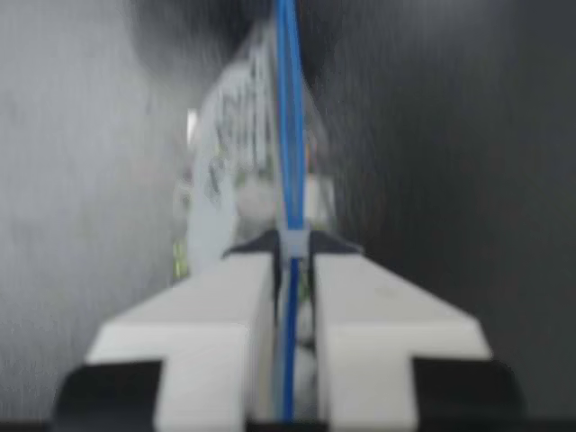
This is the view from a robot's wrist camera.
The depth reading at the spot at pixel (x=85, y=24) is 28.7 cm.
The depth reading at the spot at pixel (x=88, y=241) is 28.9 cm.
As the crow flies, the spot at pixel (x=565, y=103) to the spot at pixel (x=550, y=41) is 3.6 cm.
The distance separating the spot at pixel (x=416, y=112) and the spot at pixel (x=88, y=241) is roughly 18.6 cm.
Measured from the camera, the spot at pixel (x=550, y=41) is 32.3 cm away.
